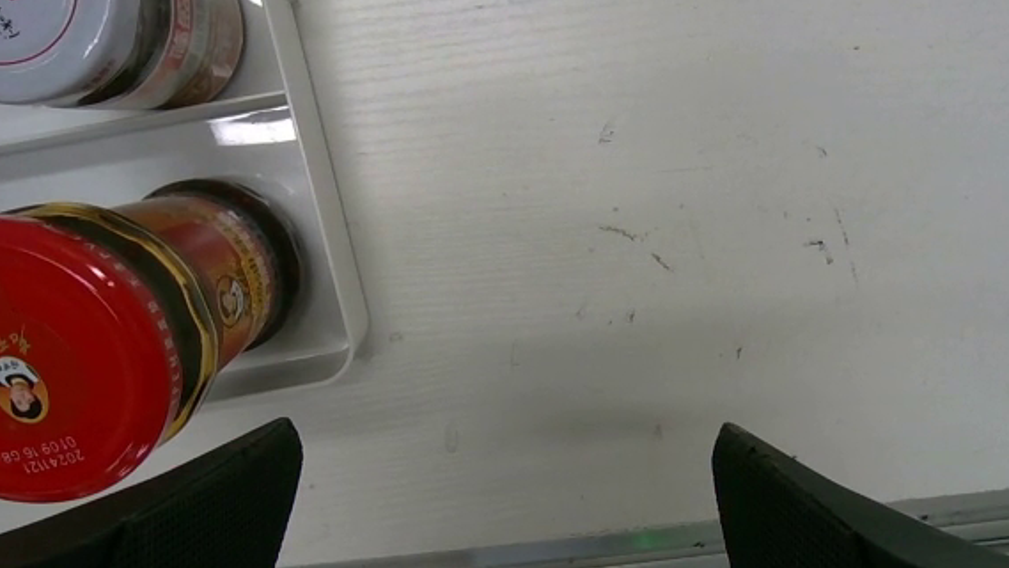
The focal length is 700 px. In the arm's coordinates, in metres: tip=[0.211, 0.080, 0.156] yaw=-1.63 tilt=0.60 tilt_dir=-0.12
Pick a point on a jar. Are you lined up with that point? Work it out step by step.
Jar: pixel (110, 315)
Spot straight below the gripper: (505, 298)
Offset right in the picture ≈ -0.083 m
Offset up in the picture ≈ 0.026 m (measured in the arm's xy plane; from this camera angle, the point appears below the landing spot)
Picture right, in the arm's axes = (cos(yaw), sin(yaw)) = (cos(-1.63), sin(-1.63)) = (-0.059, -0.998)
Picture up, in the arm's axes = (-sin(yaw), cos(yaw)) = (0.998, -0.059)
Move = offset right × picture right + offset up × picture up = -0.083 × (-0.059, -0.998) + 0.026 × (0.998, -0.059) = (0.031, 0.081) m
Goal = tip + move = (0.211, 0.080) + (0.031, 0.081) = (0.242, 0.161) m
Distance to move = √(0.031² + 0.081²) = 0.087 m
Lined up (within 0.02 m)? 0.087 ≥ 0.02, so no
